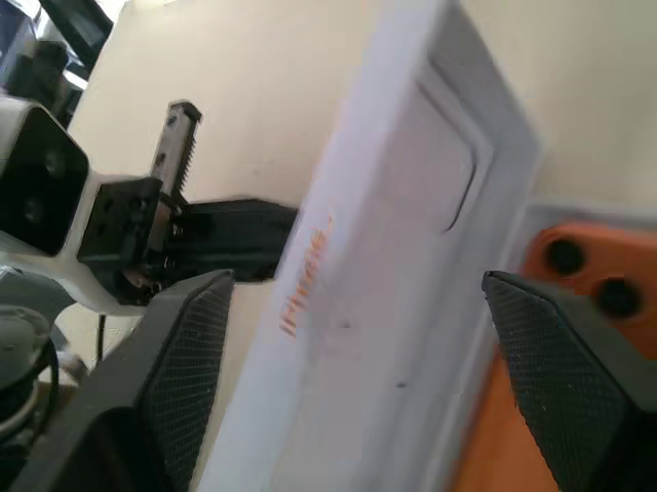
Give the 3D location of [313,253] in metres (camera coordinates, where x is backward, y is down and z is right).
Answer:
(-0.114, 0.002, -0.003)

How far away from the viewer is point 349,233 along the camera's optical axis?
0.368ft

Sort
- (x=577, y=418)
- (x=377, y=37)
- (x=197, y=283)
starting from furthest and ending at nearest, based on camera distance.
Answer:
(x=377, y=37) > (x=197, y=283) > (x=577, y=418)

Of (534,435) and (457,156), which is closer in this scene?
(534,435)

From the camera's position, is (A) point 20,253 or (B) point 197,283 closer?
(B) point 197,283

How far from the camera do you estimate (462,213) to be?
0.507ft

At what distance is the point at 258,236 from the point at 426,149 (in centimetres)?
6.8

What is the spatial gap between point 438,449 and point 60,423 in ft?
0.460

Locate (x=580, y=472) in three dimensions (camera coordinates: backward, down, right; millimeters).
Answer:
(-65, 37, 42)

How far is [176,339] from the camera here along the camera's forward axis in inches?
2.63

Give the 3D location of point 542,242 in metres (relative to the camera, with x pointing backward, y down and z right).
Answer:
(-0.144, -0.001, 0.078)

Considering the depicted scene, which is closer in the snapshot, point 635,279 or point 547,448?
point 547,448

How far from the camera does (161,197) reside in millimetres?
158

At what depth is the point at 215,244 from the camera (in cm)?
16.1

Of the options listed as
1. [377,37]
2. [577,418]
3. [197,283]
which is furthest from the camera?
[377,37]

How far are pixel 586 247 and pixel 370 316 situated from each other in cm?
7.6

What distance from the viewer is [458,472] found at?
0.143m

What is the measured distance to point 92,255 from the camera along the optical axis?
156mm

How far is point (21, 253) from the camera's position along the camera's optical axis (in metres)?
0.146

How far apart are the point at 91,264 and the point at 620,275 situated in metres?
0.188

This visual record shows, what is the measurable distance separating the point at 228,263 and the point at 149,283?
0.039 m

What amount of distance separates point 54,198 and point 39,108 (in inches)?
1.23

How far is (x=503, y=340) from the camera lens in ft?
0.321
